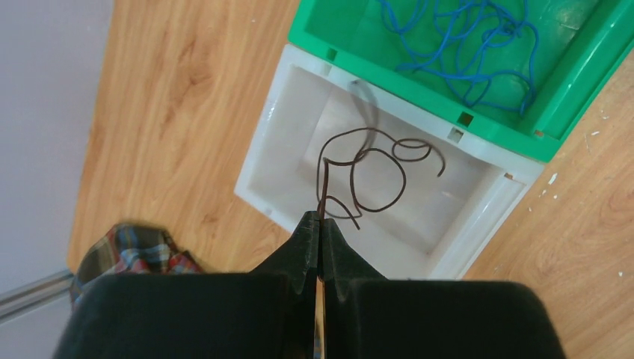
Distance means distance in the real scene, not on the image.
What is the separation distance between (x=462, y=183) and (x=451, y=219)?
0.031 meters

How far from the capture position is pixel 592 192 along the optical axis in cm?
22.0

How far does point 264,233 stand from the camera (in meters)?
0.354

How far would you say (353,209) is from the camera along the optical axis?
11.72 inches

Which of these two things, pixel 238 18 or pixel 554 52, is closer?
pixel 554 52

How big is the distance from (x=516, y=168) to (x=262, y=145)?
0.555ft

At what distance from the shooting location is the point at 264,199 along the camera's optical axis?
0.248 m

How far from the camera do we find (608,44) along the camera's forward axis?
0.561 feet

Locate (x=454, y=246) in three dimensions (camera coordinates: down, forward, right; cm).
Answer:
(4.4, 22.4, 9.1)

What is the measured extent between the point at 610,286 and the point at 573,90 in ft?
0.484

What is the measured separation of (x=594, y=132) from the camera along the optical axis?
0.214m

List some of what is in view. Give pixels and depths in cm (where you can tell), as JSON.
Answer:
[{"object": "single dark cable", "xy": [374, 169]}, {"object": "white bin", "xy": [262, 179], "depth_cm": 26.2}]

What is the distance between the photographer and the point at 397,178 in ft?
0.908

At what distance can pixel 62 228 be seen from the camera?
0.515 m

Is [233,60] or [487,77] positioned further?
[233,60]

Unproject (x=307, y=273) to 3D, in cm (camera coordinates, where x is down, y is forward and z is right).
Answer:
(2.3, 8.2, -0.4)

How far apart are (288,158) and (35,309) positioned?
0.541 m
